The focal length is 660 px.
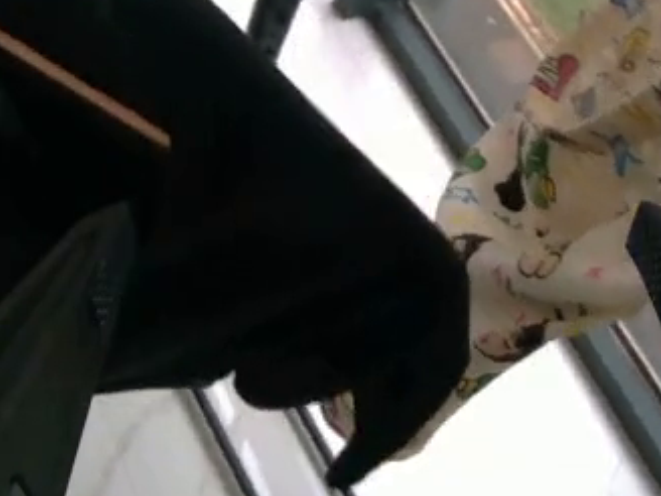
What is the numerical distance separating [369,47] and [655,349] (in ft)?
3.15

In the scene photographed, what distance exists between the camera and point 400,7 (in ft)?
5.42

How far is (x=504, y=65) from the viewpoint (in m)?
1.48

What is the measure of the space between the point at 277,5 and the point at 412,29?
107.0 centimetres

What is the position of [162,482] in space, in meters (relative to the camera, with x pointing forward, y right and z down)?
(1.000, -0.257, 0.360)

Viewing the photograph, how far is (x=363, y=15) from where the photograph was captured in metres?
1.63

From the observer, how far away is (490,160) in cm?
48.6

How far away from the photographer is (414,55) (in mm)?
1593

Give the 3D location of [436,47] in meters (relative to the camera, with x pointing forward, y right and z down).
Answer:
(1.629, 0.269, -0.507)

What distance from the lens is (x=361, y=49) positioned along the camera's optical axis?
5.214ft

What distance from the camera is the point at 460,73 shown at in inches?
62.72

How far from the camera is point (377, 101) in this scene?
1.53 meters

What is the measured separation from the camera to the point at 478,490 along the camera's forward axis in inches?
47.10

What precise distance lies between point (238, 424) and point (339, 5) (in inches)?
40.51

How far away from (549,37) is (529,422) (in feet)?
2.62

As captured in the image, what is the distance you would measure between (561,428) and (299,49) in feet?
3.30

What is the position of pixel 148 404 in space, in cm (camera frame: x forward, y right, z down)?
(104.6, -29.1, 25.0)

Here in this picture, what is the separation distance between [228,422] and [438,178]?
742 mm
